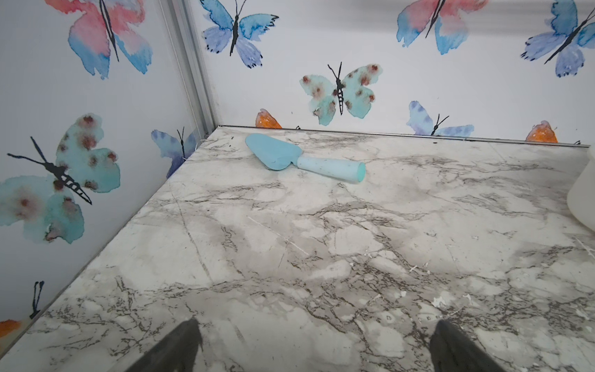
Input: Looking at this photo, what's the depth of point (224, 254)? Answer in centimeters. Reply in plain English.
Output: The image puts point (224, 254) at a depth of 24.7 centimeters.
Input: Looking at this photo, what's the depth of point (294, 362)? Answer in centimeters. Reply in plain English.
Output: The image puts point (294, 362) at a depth of 17.0 centimeters.
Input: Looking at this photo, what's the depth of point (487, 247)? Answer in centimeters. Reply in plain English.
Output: The image puts point (487, 247) at a depth of 23.9 centimeters.
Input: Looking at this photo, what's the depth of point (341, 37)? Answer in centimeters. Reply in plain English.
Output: The image puts point (341, 37) at a depth of 40.0 centimeters.
